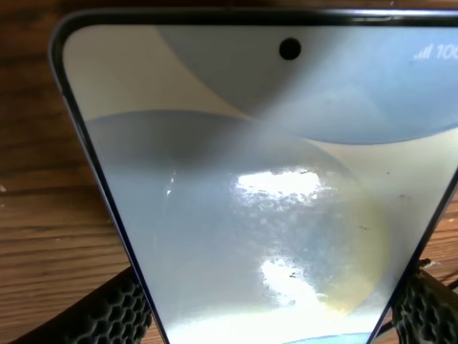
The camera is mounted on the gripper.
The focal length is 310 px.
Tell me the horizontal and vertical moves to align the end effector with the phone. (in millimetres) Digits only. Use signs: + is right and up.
5, 55

